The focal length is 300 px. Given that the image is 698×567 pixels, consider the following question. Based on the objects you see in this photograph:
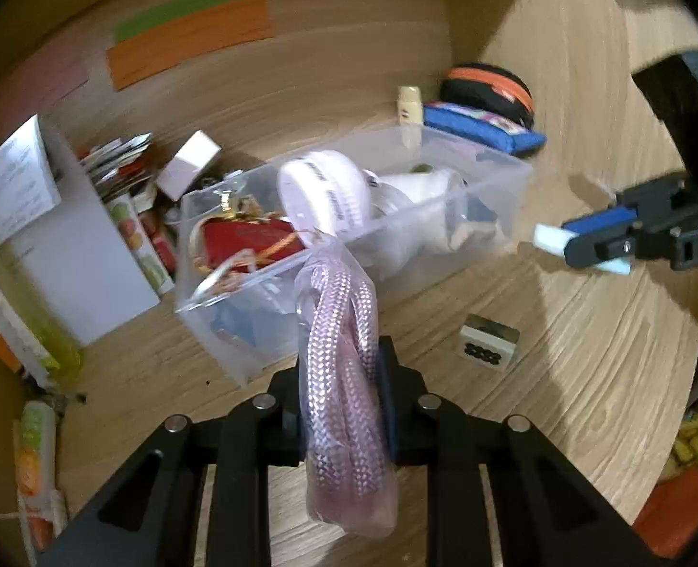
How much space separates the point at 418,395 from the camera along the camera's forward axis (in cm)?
8.5

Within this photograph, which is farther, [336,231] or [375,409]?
[336,231]

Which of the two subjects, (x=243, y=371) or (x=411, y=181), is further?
(x=411, y=181)

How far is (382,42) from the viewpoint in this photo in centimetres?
33.1

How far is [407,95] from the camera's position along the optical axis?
1.179ft

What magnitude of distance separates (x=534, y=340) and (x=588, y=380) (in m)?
0.049

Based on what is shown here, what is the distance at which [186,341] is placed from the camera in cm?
21.2

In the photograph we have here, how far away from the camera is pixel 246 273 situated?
134 millimetres

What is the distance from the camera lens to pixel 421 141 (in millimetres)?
290

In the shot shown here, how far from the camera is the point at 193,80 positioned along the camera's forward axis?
250mm

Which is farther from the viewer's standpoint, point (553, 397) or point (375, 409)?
point (553, 397)

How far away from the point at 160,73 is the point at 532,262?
0.435 metres

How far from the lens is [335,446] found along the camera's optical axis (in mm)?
74

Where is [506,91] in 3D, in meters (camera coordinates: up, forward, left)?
(0.265, 0.302, -0.222)

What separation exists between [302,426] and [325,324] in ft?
0.118

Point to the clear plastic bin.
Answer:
(492, 187)

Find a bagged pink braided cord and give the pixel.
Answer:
(343,383)

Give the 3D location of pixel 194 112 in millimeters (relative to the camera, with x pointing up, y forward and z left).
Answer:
(203, 275, 186)

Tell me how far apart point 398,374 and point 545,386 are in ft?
0.378
